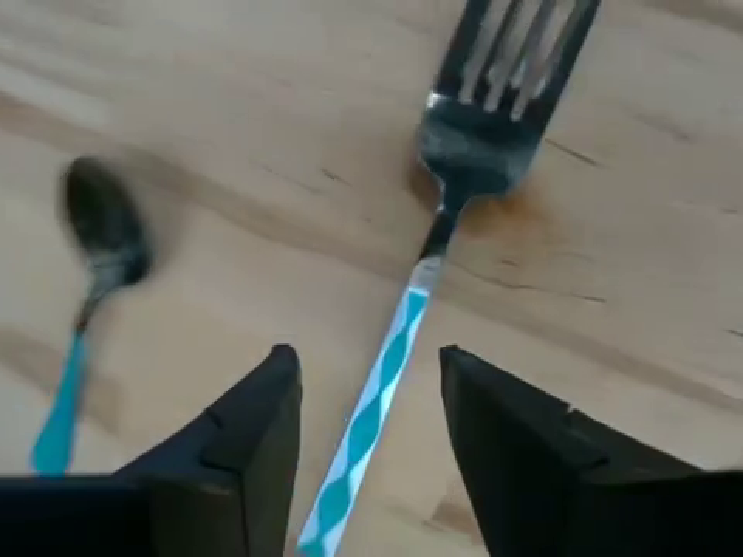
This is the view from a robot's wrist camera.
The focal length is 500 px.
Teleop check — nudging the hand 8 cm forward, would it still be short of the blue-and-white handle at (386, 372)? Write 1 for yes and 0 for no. 0
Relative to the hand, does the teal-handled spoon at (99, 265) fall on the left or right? left
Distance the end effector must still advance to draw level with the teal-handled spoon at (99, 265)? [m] 0.067 m
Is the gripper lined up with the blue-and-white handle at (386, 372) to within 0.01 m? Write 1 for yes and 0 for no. 0
